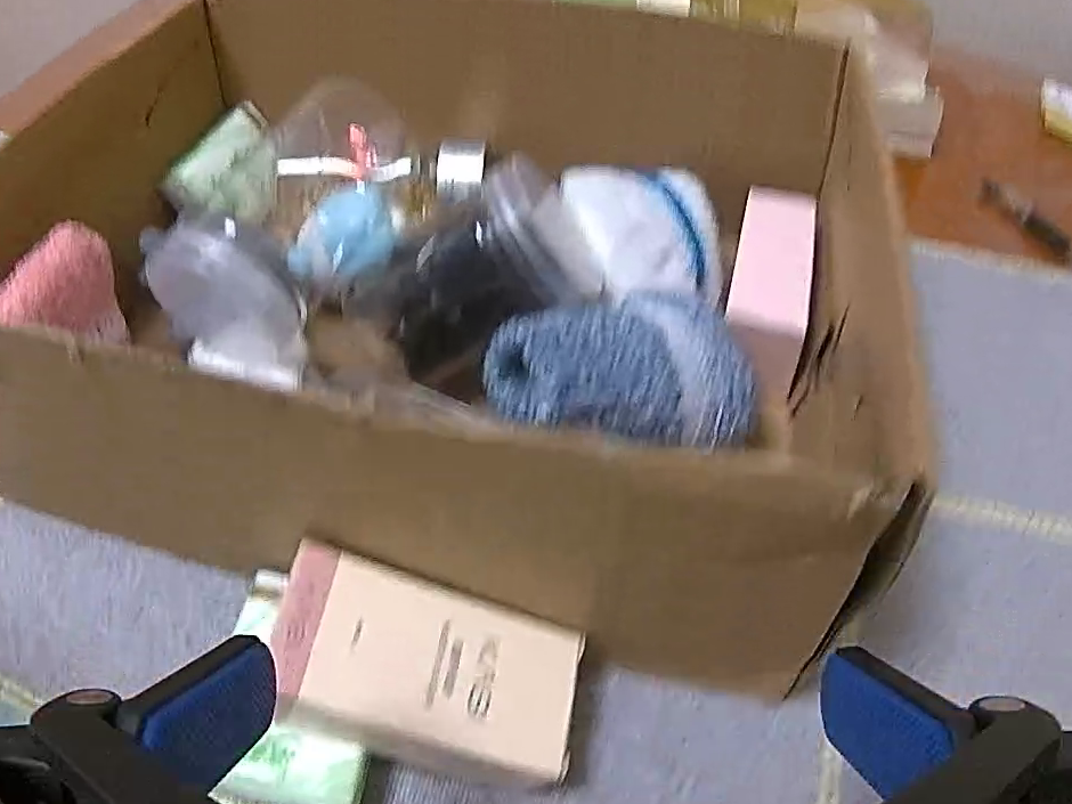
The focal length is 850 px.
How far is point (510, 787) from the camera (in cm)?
21.4
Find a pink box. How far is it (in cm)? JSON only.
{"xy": [773, 269], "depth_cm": 29.7}
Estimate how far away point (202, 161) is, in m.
0.336
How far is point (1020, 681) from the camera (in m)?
0.235
